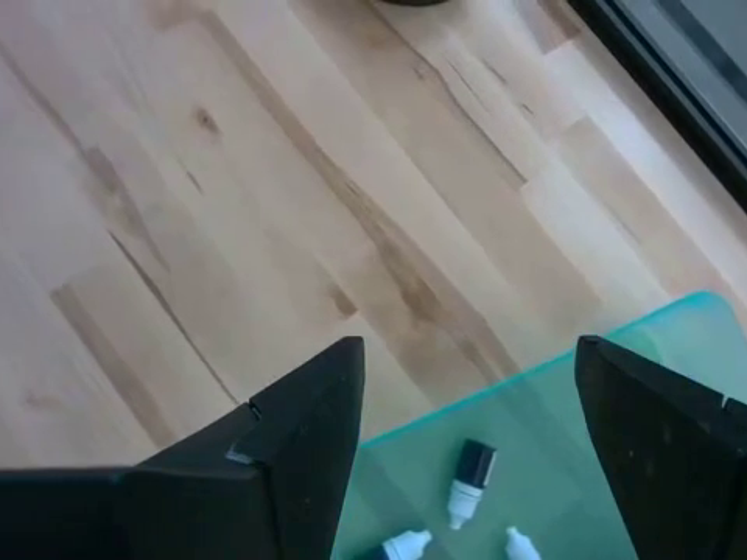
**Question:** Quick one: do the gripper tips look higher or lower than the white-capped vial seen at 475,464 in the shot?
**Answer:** The gripper tips are higher in the shot.

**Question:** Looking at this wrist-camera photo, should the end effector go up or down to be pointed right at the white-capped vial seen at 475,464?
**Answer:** Down, as the camera sees it.

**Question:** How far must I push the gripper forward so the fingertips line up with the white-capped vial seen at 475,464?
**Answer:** Roughly 13.8 centimetres ahead of the tips.

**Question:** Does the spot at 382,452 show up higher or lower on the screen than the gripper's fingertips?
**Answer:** In the picture, the spot at 382,452 appears lower than the gripper's fingertips.

